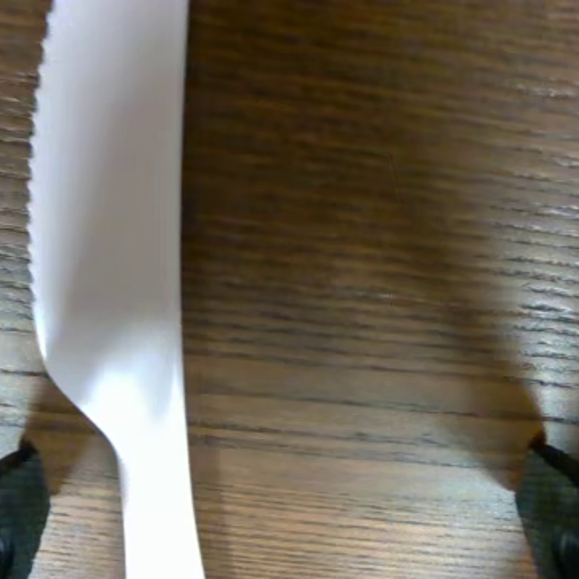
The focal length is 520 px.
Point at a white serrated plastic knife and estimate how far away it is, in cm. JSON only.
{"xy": [103, 227], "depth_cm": 7.5}
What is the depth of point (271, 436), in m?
0.093
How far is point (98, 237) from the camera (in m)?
0.075
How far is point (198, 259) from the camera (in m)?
0.078
